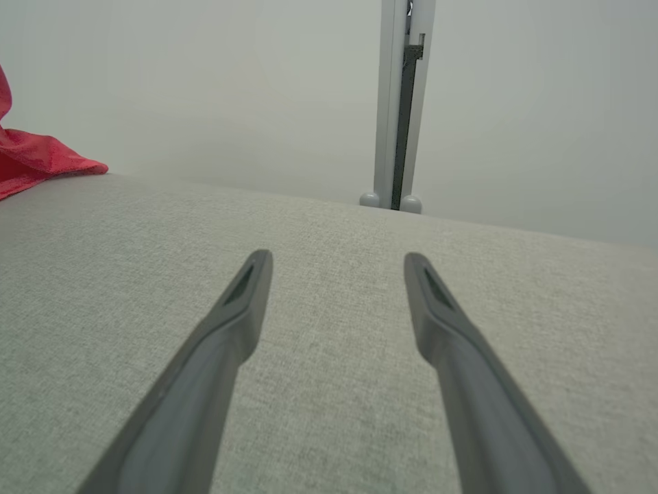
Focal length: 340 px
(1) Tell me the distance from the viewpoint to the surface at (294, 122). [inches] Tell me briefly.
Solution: The distance from the camera to the surface at (294, 122) is 24.2 inches.
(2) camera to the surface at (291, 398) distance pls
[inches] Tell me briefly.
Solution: The distance from the camera to the surface at (291, 398) is 6.1 inches.
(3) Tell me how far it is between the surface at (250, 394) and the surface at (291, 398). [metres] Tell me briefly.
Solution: The real-world distance between the surface at (250, 394) and the surface at (291, 398) is approximately 0.020 metres.
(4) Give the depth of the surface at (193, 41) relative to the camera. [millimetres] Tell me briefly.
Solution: In camera coordinates, the surface at (193, 41) has a depth of 593 millimetres.
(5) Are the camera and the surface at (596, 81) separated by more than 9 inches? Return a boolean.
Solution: true
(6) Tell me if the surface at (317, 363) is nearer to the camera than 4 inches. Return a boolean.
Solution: false
